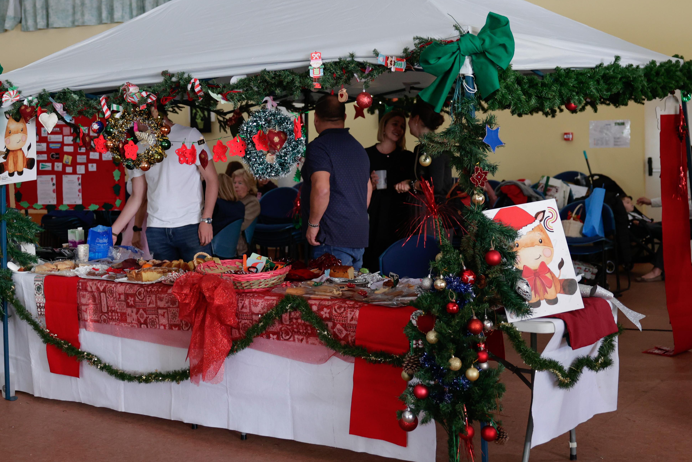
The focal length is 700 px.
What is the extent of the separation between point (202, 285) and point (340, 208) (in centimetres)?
90

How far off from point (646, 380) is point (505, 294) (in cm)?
199

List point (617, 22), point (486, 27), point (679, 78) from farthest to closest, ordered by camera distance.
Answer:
1. point (617, 22)
2. point (679, 78)
3. point (486, 27)

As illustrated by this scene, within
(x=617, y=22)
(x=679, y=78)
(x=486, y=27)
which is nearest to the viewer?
(x=486, y=27)

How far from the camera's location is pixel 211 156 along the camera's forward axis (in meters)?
5.24

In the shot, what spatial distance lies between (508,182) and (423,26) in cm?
418

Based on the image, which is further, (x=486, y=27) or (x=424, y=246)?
(x=424, y=246)

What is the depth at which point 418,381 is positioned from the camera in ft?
9.26

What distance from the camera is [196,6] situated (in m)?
4.00

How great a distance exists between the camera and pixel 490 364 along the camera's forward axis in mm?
4479

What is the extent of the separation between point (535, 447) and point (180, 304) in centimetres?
175

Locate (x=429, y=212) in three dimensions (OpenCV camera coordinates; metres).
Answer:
(0.34, -0.08, 2.92)

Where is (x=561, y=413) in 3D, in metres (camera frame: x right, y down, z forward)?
(0.85, 0.72, 2.86)

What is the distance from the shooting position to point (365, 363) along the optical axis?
2949 mm

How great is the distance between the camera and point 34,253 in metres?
4.08

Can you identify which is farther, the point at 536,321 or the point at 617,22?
the point at 617,22

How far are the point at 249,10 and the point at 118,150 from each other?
3.36ft

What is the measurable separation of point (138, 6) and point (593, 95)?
7617mm

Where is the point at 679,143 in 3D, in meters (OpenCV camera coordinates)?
(2.09, -0.55, 4.50)

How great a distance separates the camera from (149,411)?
11.6 feet

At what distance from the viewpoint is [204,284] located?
3.14 meters

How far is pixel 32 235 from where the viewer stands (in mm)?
4009

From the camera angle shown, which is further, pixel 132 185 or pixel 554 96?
pixel 132 185
